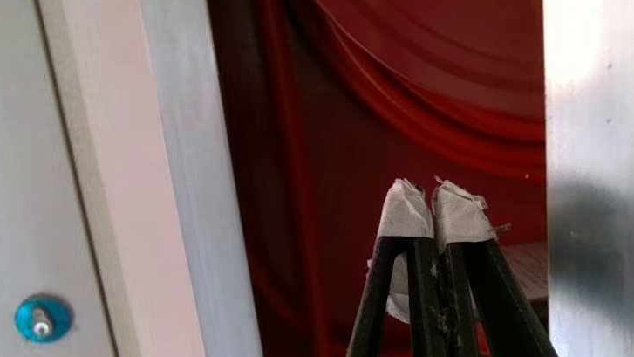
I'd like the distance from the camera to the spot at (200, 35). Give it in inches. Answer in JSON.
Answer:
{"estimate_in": 13.7}
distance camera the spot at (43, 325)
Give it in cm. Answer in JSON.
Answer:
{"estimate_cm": 58.1}
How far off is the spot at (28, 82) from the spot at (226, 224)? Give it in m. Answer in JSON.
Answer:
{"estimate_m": 0.301}
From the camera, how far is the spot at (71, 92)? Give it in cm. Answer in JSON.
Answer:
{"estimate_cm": 55.8}
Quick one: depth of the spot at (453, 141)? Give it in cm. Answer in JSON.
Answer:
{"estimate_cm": 45.6}
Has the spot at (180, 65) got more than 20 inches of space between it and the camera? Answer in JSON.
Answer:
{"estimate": false}
